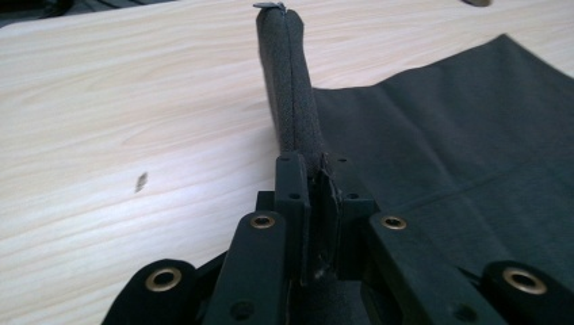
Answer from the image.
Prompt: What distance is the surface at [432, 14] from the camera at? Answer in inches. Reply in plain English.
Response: The range from the camera to the surface at [432, 14] is 14.2in.

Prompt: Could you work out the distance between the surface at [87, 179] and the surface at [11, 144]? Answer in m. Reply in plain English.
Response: Going straight from the surface at [87, 179] to the surface at [11, 144] covers 0.071m.

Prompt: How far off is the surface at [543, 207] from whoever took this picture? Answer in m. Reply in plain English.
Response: The depth of the surface at [543, 207] is 0.226m.

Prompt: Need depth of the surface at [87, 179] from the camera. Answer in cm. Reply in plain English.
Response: The estimated depth of the surface at [87, 179] from the camera is 21.3cm.

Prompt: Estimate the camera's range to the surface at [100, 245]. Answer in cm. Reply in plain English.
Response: From the viewpoint of this photo, the surface at [100, 245] is 19.0cm away.

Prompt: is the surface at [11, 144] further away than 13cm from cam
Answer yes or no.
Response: yes

